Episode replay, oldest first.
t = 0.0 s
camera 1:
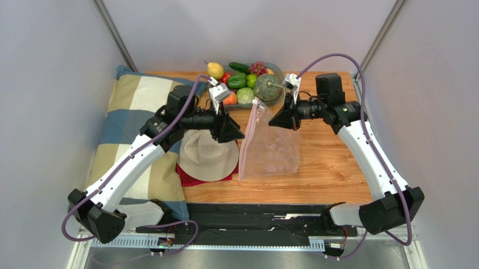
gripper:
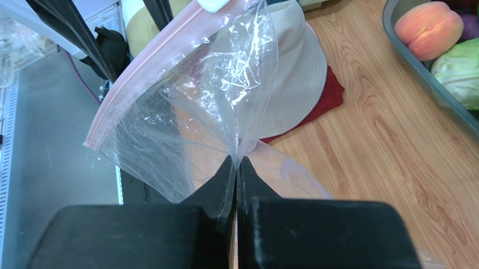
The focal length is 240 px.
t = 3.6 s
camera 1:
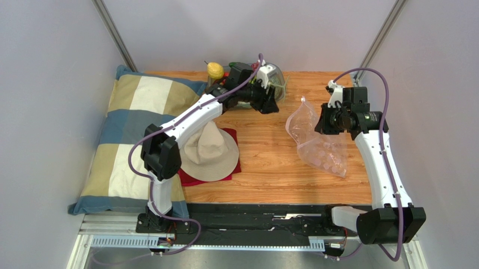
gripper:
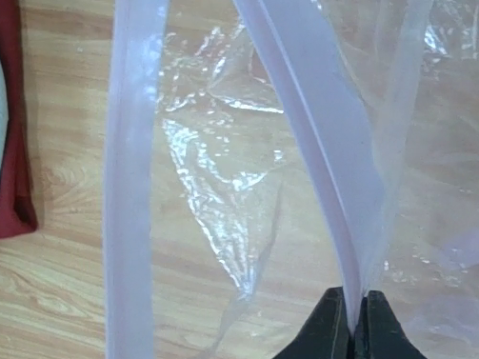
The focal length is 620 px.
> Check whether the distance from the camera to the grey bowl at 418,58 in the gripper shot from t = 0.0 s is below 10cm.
No.
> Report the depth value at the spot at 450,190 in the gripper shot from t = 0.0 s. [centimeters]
35
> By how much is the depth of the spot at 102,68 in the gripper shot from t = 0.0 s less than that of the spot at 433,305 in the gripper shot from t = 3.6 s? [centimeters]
17
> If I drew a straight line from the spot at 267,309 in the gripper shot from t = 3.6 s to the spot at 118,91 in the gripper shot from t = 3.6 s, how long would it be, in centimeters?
17
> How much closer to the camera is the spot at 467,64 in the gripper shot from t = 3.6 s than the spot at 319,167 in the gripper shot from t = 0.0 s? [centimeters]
10
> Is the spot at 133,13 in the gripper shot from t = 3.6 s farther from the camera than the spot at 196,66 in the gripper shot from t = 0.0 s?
Yes.
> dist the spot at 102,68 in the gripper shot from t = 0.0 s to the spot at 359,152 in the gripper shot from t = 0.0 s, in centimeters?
39
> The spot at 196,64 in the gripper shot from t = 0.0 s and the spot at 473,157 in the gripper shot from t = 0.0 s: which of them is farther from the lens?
spot at 473,157 in the gripper shot from t = 0.0 s
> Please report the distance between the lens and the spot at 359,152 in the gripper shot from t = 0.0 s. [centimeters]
40
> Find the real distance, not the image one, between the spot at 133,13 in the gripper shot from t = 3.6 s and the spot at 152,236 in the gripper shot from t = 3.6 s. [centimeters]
14
